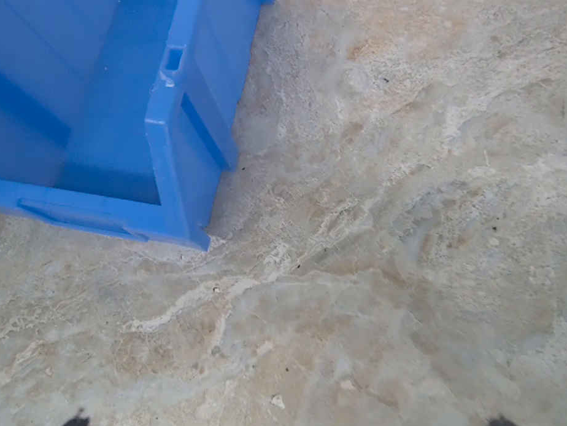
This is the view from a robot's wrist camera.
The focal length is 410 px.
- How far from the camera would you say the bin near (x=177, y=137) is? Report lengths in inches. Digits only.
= 8.0
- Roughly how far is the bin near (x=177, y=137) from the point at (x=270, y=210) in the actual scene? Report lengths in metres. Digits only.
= 0.097
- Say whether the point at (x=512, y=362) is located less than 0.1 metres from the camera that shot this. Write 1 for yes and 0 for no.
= 0
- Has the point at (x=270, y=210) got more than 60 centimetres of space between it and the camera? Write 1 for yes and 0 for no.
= 0
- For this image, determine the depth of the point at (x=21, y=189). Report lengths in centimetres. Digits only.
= 25.2
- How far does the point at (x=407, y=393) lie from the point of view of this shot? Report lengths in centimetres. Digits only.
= 24.1
